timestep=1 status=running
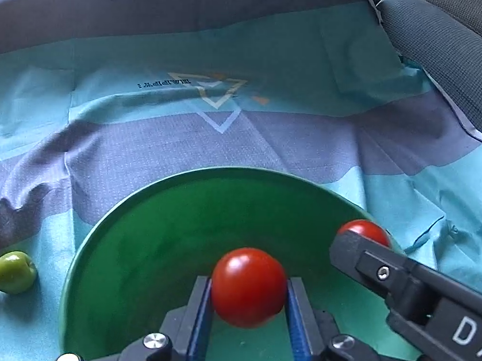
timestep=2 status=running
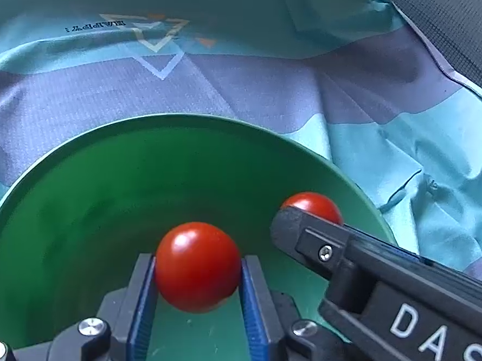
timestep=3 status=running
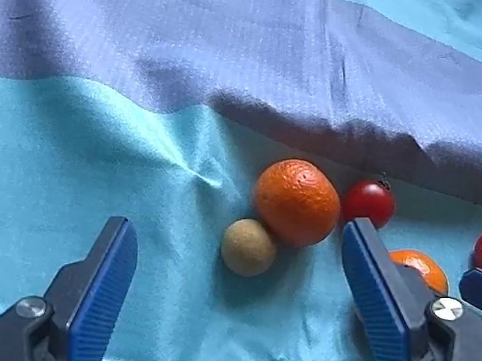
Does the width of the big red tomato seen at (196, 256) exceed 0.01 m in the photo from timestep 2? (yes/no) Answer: yes
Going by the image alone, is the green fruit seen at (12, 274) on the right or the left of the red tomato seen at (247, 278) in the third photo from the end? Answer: left
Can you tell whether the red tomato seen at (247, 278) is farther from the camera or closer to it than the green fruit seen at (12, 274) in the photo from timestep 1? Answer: closer
